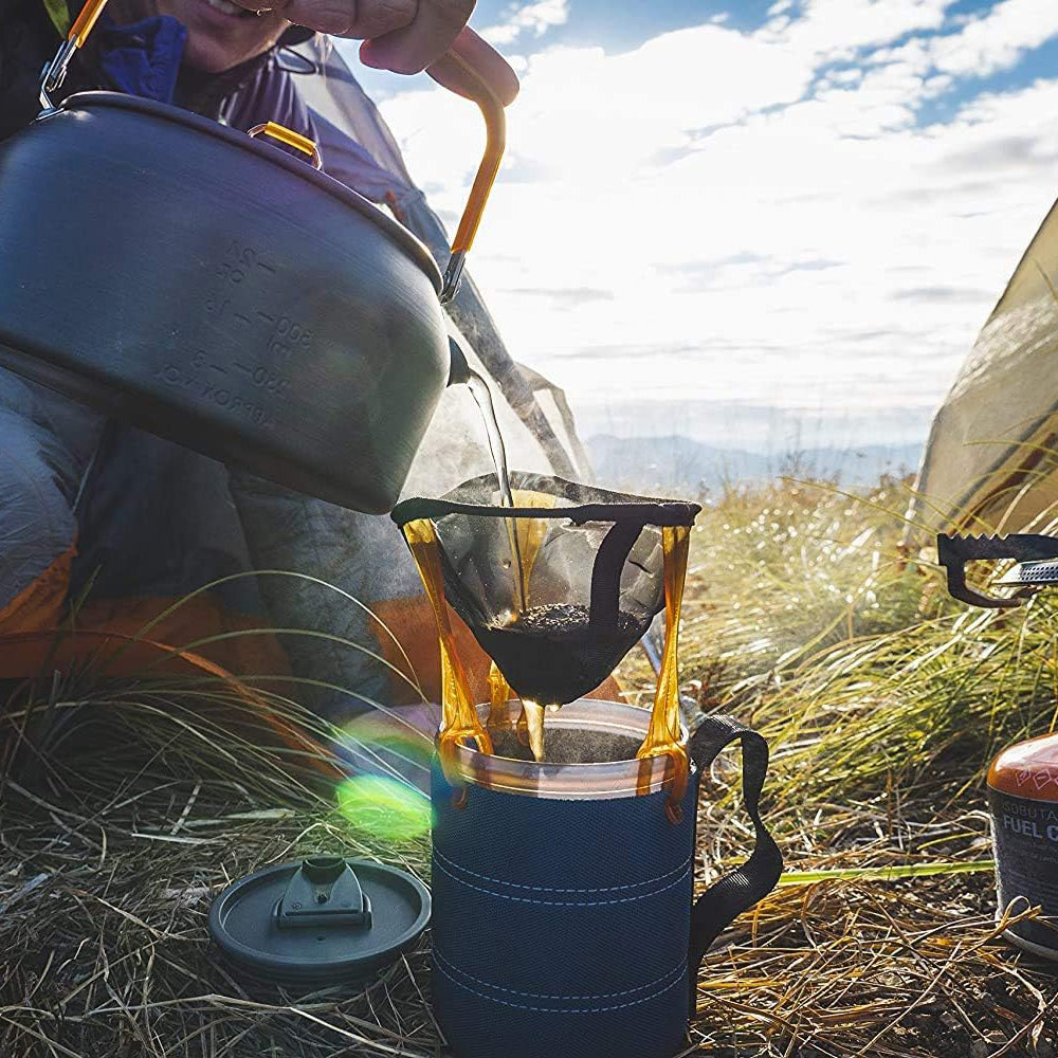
**Pixel 330,609 and the pour over coffee dripper: which is further from the camera?**
pixel 330,609

**Along the viewing direction, how far away is the lid on ground at 320,920?**
65.6 cm

**Is pixel 124,891 located more distant from the camera compared to pixel 456,550?**
yes

**how far away is the lid on ground at 320,920 from the pour over coffee dripper at 551,594**
16.8 cm

**I want to know how far pixel 529,831 is from the camera.**
58.6 cm

**I'd like to know the distance between pixel 456,550 and pixel 529,831.**
11.2 cm

**How far apart, point to point, are pixel 124,891 and pixel 330,609?**
20.4 cm

